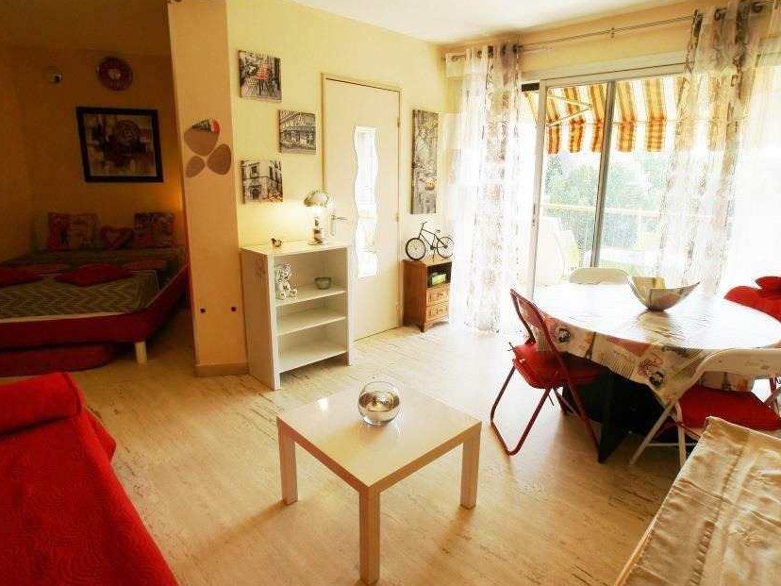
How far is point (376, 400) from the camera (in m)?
1.629
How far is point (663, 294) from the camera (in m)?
1.950
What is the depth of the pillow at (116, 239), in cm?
449.7
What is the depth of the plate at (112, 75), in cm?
432.3
